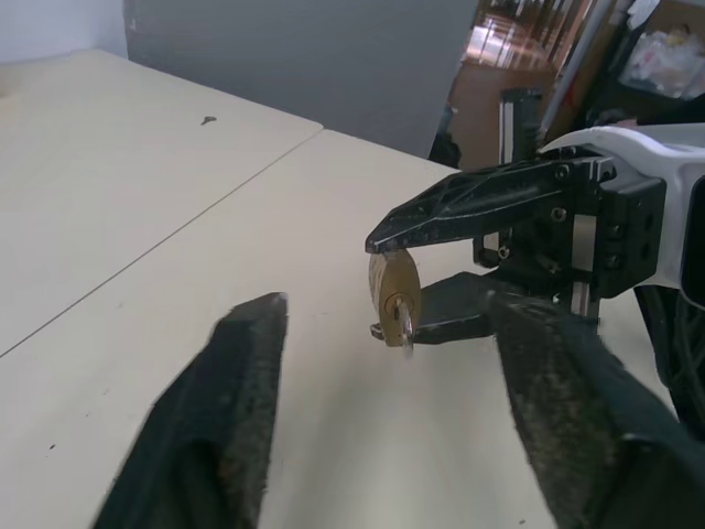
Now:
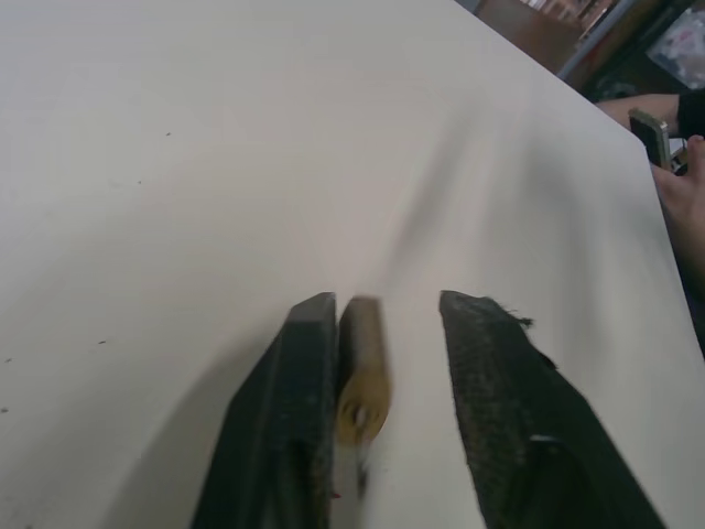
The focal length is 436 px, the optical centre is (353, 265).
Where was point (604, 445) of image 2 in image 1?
on the gripper
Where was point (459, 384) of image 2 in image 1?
on the gripper
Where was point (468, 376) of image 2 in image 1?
on the gripper
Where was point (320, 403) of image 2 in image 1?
on the gripper
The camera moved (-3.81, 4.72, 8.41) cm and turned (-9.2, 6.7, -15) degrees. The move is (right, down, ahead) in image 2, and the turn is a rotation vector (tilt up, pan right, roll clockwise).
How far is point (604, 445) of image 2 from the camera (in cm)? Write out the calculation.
Same point in image 1: it moves with the camera, so can't triangulate
Depth ≈ 6.1 cm
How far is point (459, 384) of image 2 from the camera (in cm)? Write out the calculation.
Same point in image 1: it moves with the camera, so can't triangulate
Depth ≈ 8.0 cm
